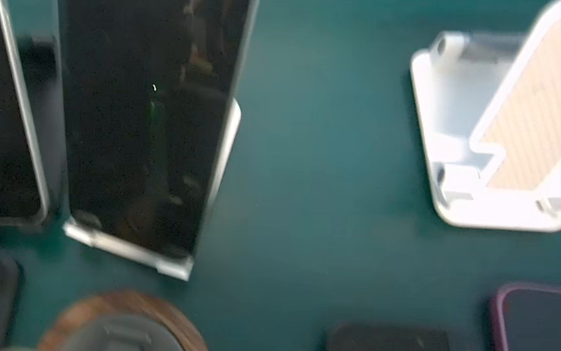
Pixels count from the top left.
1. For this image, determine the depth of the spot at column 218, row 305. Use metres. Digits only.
0.226
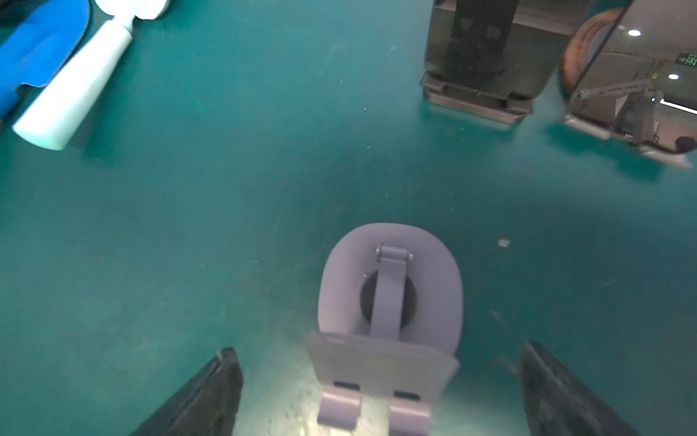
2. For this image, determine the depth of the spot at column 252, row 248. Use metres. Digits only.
0.205
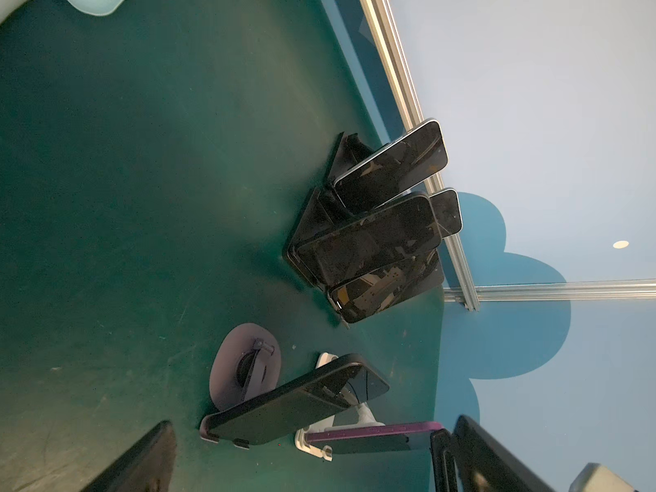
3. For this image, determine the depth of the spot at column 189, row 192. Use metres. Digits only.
0.228
